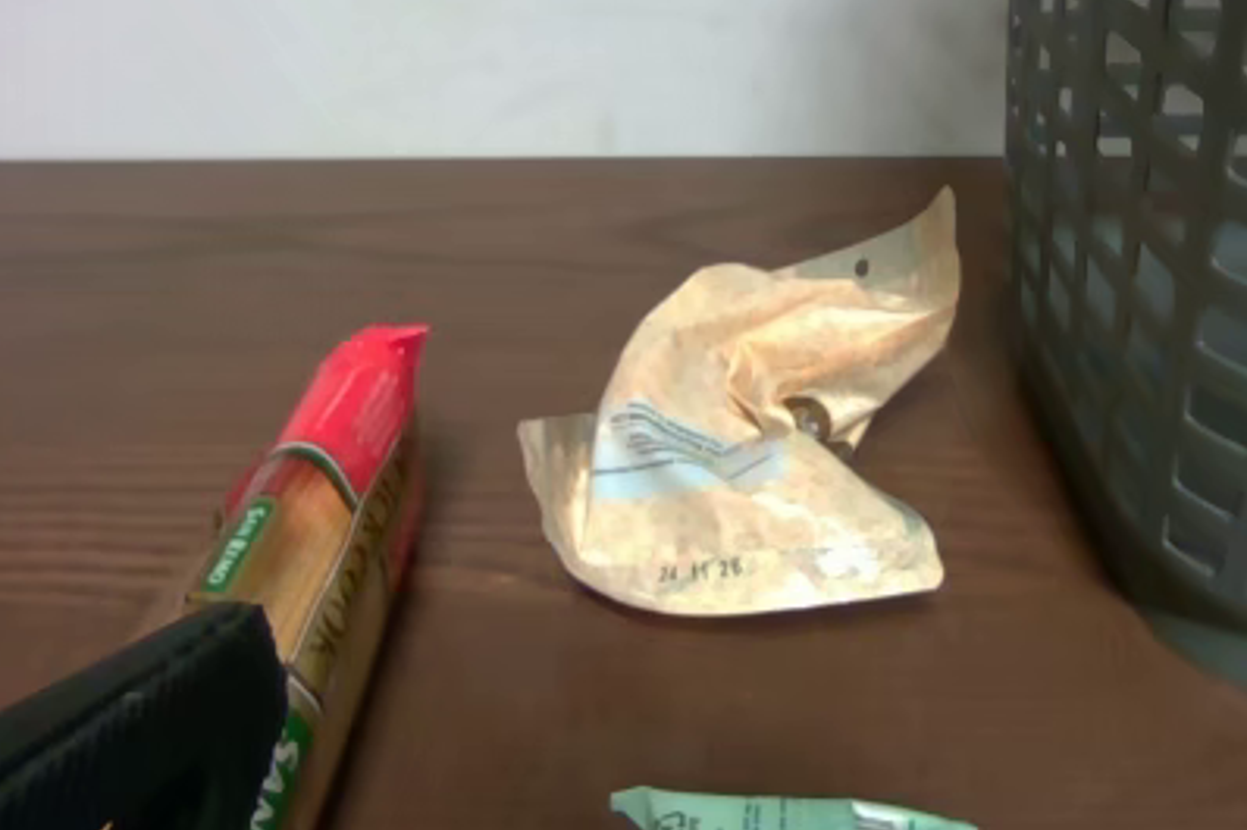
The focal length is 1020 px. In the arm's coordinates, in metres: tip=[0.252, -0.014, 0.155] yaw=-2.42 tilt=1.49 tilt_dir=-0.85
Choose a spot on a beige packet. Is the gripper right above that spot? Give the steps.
Beige packet: at (712, 518)
Spot straight below the gripper: below the image
Error right in the image ≈ -0.011 m
Error up in the image ≈ 0.162 m
Image right, in the arm's axes = (cos(yaw), sin(yaw)) = (cos(-2.42), sin(-2.42)) = (-0.751, -0.661)
Image up, in the arm's axes = (-sin(yaw), cos(yaw)) = (0.661, -0.751)
Move = error right * image right + error up * image up = -0.011 * (-0.751, -0.661) + 0.162 * (0.661, -0.751) = (0.115, -0.114) m
Target = tip + move = (0.252, -0.014) + (0.115, -0.114) = (0.367, -0.128) m
Length of the move = sqrt(0.115^2 + (-0.114)^2) = 0.162 m
Lined up (within 0.02 m)? 0.162 >= 0.02, so no
